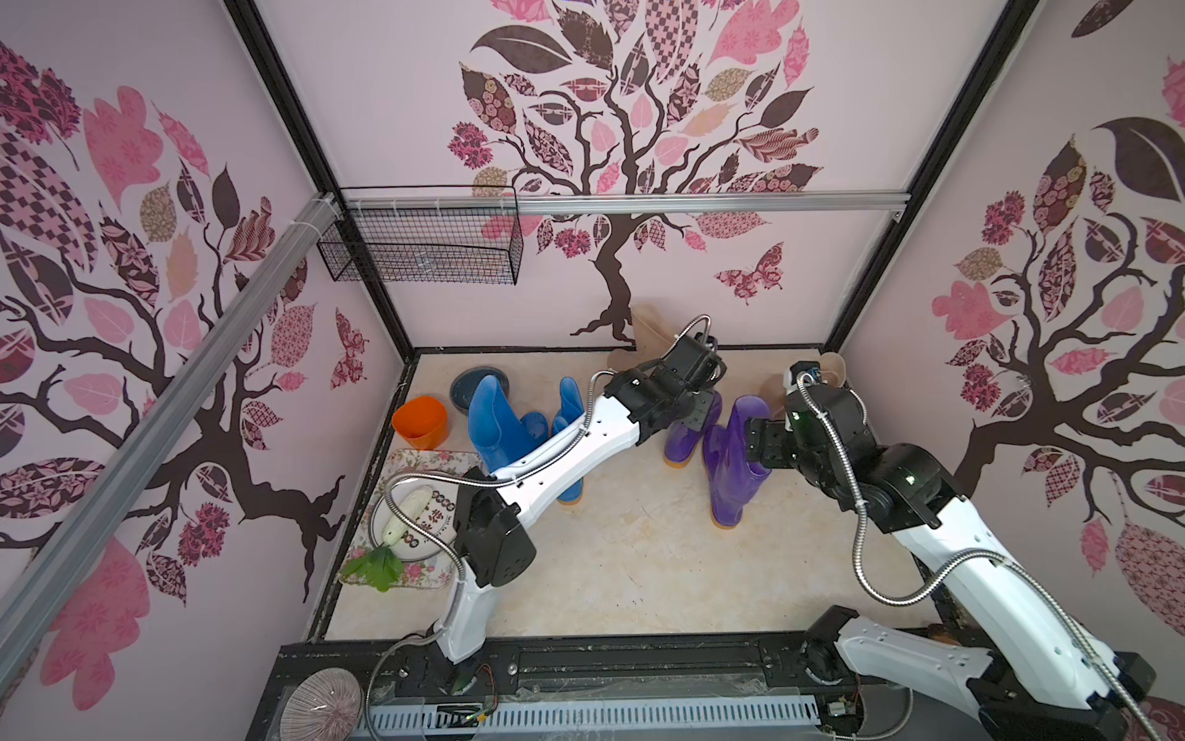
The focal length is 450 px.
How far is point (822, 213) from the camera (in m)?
1.028
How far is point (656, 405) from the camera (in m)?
0.546
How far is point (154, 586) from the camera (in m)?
0.563
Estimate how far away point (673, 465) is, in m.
0.978
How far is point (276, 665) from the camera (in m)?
0.758
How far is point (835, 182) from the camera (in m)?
0.937
